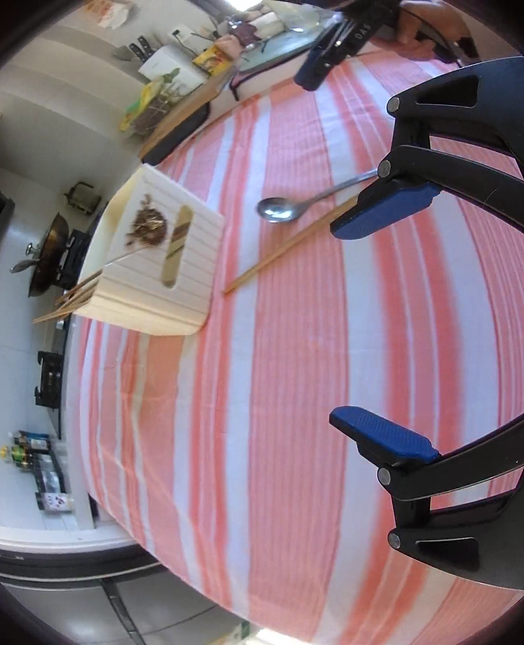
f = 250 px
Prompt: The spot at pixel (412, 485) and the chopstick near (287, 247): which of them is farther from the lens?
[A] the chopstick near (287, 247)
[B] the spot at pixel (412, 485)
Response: [A] the chopstick near (287, 247)

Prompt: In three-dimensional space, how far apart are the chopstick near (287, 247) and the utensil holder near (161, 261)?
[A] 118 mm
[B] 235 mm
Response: [A] 118 mm

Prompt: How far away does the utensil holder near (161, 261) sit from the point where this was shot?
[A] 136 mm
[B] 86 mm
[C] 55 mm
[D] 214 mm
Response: [D] 214 mm

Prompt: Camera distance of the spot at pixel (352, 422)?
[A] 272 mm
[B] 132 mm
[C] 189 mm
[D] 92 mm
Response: [D] 92 mm

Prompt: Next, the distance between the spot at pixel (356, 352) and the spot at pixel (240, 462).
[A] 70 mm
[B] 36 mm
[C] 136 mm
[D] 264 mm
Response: [C] 136 mm

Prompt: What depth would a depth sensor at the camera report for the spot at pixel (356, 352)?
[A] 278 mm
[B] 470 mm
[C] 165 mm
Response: [C] 165 mm

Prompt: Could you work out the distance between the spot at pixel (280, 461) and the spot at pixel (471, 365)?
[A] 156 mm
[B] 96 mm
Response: [A] 156 mm

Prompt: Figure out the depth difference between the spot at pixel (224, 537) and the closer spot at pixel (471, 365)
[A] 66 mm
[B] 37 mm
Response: [A] 66 mm

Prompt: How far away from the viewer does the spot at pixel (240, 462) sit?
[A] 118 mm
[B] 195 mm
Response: [B] 195 mm

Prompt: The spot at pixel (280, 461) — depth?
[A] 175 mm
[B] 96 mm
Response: [A] 175 mm

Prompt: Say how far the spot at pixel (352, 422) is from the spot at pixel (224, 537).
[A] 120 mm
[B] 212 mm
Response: [B] 212 mm

